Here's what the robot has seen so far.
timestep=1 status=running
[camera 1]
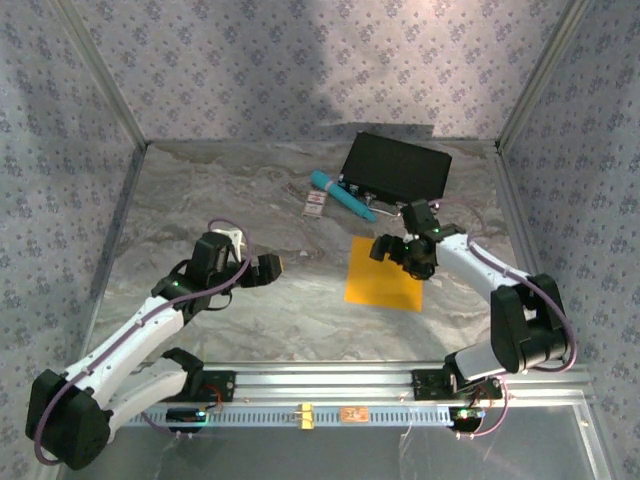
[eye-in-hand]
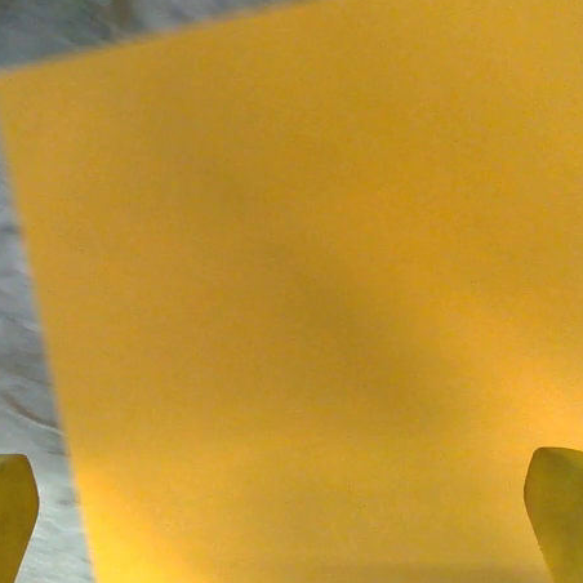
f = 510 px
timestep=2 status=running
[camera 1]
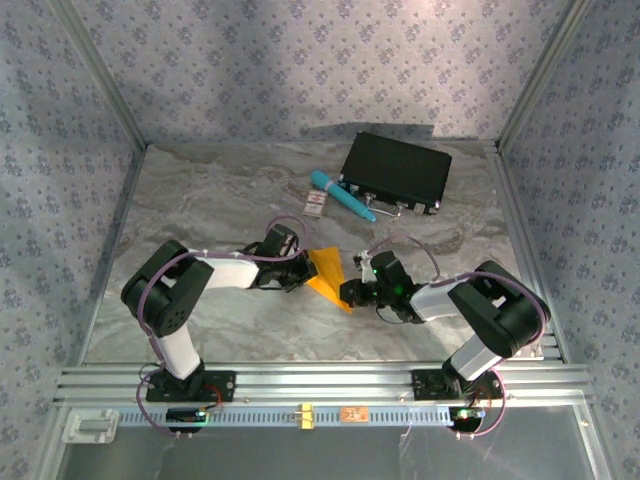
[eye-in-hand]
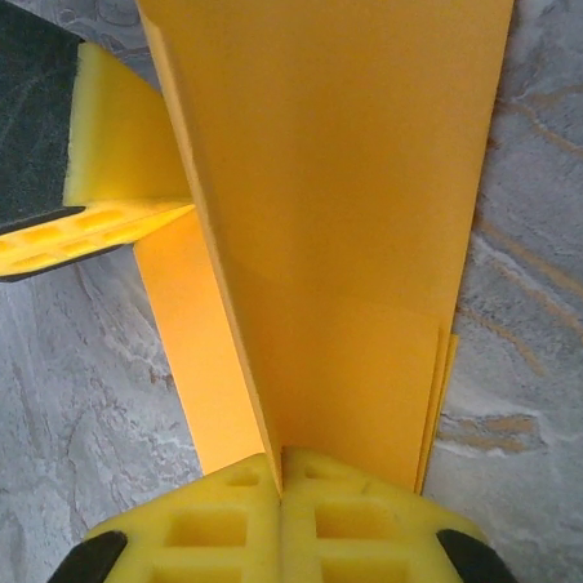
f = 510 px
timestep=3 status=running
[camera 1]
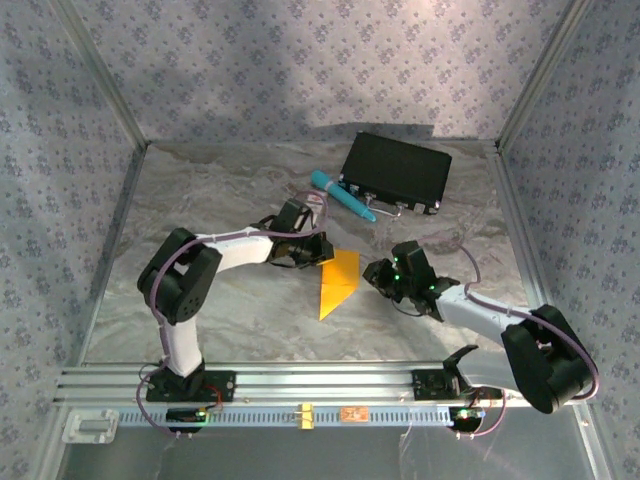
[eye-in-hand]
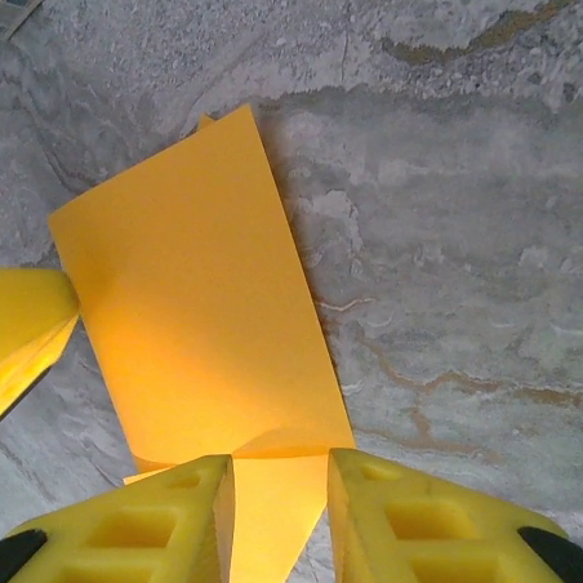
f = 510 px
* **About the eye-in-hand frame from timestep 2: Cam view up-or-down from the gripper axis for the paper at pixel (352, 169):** up
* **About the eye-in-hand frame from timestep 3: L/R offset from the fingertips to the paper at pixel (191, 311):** 2.9 centimetres to the left
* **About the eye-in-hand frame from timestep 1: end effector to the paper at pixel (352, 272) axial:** 5.3 centimetres
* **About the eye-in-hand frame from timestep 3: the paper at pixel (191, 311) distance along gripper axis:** 7.6 centimetres
